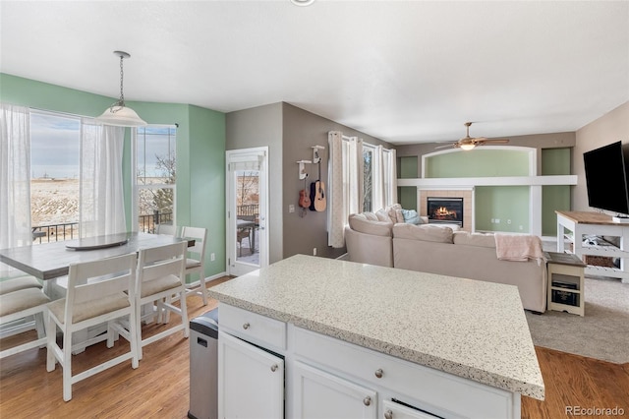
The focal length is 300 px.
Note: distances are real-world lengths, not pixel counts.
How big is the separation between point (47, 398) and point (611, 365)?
13.7ft

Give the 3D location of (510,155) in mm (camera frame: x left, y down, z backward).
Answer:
(-5082, -1388, -7703)

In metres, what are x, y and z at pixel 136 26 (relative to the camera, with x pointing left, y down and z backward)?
(1.32, -1.36, -2.20)

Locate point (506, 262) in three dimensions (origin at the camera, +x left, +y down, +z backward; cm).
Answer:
(-214, 59, -331)

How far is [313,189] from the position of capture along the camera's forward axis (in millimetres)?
4758

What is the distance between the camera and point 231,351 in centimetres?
144

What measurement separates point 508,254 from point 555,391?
59.5 inches

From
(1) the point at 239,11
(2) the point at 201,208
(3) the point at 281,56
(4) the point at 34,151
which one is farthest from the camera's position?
(2) the point at 201,208

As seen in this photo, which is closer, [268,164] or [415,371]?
[415,371]

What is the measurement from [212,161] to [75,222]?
189 centimetres

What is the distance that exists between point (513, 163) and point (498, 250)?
5556 mm

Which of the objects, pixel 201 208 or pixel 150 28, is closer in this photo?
pixel 150 28

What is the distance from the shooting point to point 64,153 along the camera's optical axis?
357cm

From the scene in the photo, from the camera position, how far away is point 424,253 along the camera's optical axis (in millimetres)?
3861

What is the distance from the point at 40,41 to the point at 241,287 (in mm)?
2732

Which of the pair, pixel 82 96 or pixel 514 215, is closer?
pixel 82 96

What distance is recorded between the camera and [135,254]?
7.43ft

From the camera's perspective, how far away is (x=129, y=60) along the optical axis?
2.79m

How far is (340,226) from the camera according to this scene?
5.20m

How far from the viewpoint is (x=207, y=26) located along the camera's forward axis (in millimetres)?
2213

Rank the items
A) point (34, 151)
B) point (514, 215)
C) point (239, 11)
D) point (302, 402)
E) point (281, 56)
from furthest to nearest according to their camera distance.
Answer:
point (514, 215) > point (34, 151) > point (281, 56) > point (239, 11) > point (302, 402)

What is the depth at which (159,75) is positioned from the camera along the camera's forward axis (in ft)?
10.3

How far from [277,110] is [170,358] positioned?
3.21 m
